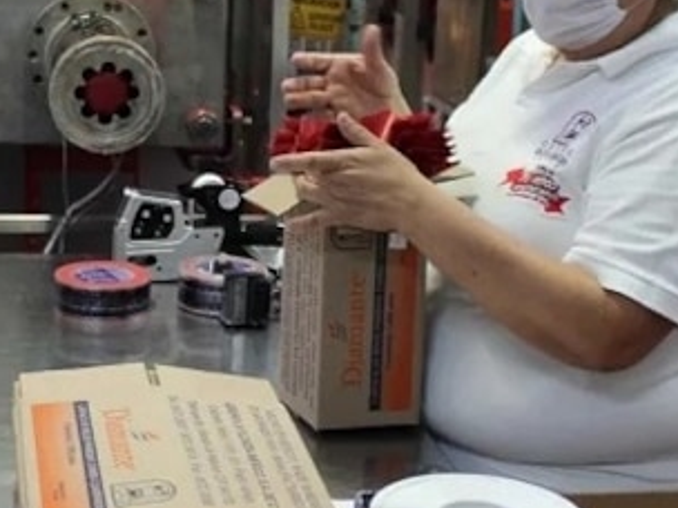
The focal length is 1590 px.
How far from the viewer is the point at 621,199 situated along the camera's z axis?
63.8 inches

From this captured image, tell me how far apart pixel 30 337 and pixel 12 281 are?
0.30 meters

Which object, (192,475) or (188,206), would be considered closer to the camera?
(192,475)

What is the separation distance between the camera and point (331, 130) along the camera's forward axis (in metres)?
1.70

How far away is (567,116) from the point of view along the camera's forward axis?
1.74 meters

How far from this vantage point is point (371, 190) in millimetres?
1661

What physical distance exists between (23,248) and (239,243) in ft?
1.76

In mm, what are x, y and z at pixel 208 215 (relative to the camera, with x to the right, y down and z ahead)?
(-210, -63, 2561)

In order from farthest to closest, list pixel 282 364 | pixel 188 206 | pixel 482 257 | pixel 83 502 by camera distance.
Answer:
pixel 188 206 → pixel 282 364 → pixel 482 257 → pixel 83 502

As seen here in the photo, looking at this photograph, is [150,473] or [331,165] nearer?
[150,473]

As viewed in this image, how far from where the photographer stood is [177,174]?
2.93 m

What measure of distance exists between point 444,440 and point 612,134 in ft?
1.31

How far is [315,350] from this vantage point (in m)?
1.83

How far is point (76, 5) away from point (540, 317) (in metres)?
1.34

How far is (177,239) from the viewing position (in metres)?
2.54

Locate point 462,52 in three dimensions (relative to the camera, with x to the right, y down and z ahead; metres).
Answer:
(0.38, -0.62, 4.94)

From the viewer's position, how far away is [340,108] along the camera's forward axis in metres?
2.09

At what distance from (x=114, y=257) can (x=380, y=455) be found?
2.87ft

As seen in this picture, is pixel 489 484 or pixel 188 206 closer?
pixel 489 484

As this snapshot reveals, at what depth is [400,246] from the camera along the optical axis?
178cm

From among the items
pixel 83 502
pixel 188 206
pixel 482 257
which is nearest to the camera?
pixel 83 502

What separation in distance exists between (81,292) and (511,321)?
0.90 m

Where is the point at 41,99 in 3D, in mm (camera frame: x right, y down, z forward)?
(-513, -267, 2708)
